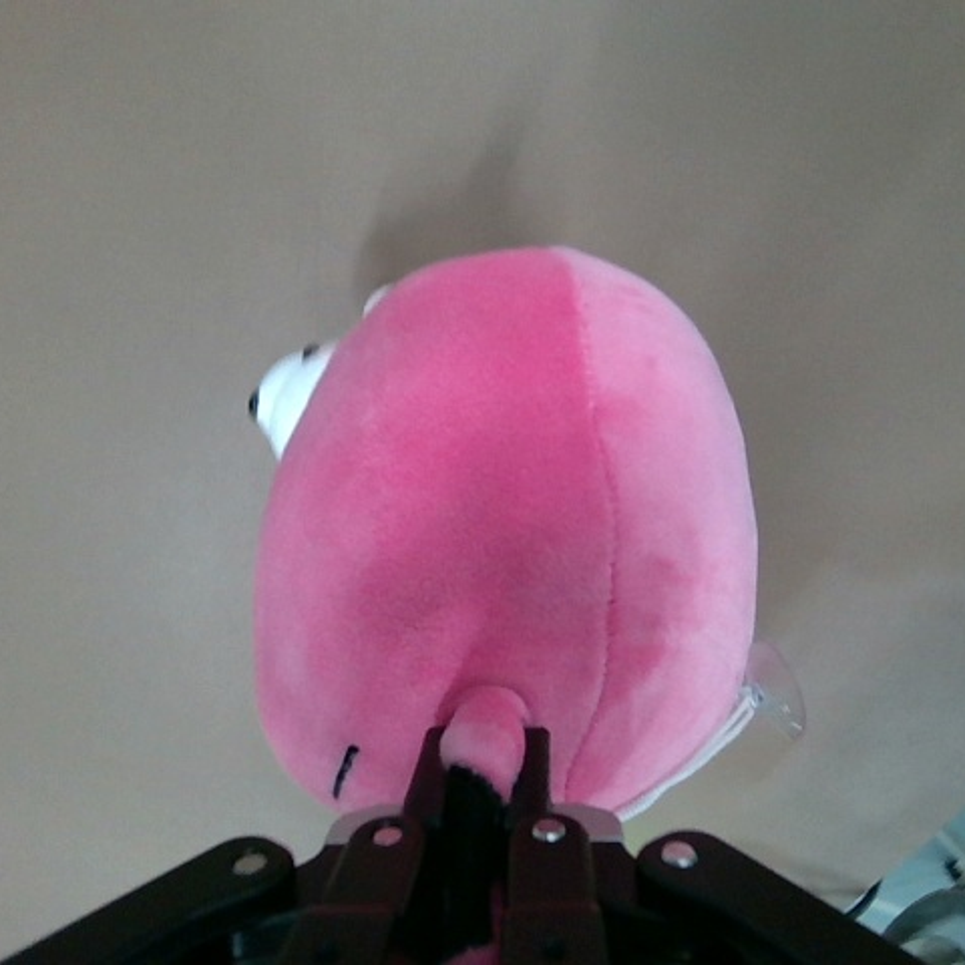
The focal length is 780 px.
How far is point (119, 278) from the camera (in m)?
0.54
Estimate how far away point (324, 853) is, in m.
0.12
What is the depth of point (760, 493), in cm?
64.0
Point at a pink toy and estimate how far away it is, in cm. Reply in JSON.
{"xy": [507, 541], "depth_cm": 16.1}
